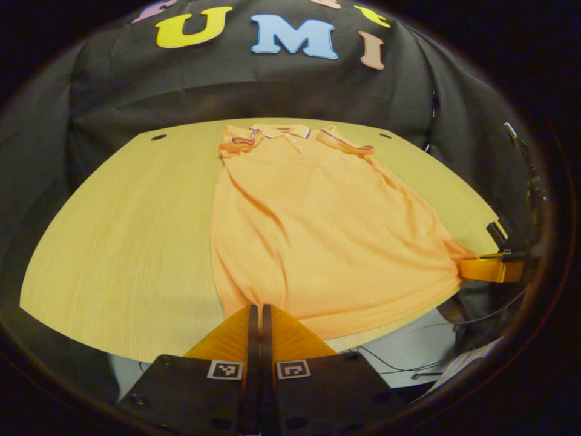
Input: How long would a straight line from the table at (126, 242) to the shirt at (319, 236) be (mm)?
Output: 261 mm
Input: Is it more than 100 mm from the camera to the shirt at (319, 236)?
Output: yes
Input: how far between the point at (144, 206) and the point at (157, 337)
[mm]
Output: 230 mm
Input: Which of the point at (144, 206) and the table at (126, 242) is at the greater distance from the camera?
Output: the point at (144, 206)
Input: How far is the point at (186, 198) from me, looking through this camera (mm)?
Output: 269 mm
